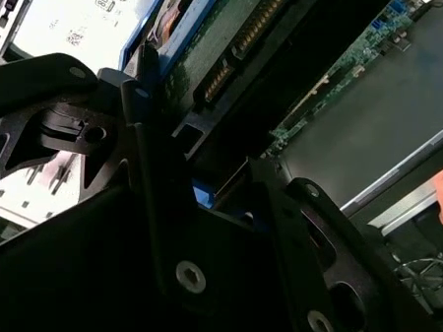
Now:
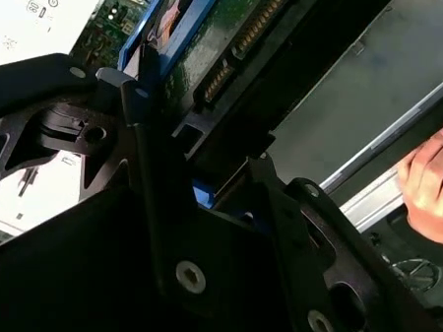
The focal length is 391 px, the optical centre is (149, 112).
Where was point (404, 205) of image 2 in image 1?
[436, 203]
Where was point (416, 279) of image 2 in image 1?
[427, 278]
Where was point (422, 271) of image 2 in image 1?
[432, 270]
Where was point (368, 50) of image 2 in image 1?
[415, 47]
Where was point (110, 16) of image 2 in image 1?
hidden
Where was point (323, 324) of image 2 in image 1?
on the gripper
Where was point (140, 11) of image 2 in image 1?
hidden
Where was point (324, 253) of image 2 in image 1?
on the gripper
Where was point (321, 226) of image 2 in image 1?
on the gripper
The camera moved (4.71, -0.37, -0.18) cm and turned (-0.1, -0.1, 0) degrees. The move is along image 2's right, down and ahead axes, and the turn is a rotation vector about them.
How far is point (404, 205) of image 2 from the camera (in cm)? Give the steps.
Same point in image 1: (436, 203)
Lens distortion: too large to triangulate
Depth by eye ≈ 57.9 cm
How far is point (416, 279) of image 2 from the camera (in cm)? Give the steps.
Same point in image 1: (427, 278)
Lens distortion: too large to triangulate
Depth by eye ≈ 170.9 cm
